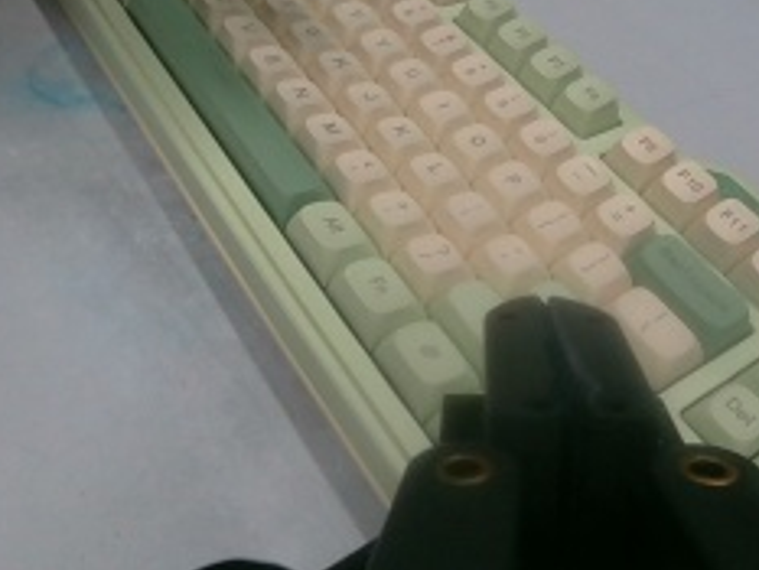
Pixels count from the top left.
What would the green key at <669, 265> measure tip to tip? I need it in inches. 1.4 inches
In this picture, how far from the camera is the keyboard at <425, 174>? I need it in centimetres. 20.6 centimetres
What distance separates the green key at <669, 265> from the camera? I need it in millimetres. 197 millimetres
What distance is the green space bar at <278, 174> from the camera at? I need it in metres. 0.197 metres
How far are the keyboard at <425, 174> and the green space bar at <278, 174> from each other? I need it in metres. 0.041 metres
